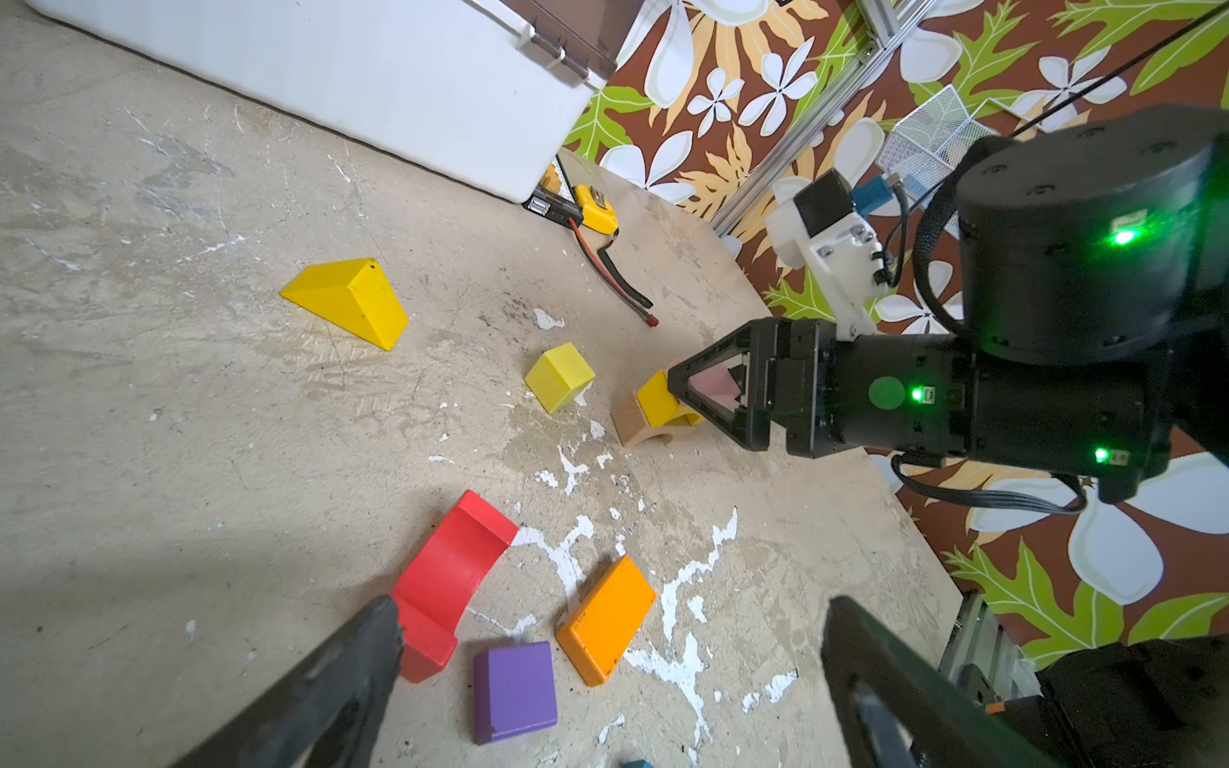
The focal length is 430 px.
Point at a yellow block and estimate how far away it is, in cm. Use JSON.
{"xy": [343, 292], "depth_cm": 22.1}
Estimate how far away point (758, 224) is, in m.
0.89
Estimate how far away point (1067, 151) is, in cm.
14.5
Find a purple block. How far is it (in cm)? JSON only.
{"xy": [514, 673], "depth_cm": 18.0}
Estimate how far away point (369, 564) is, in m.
0.18
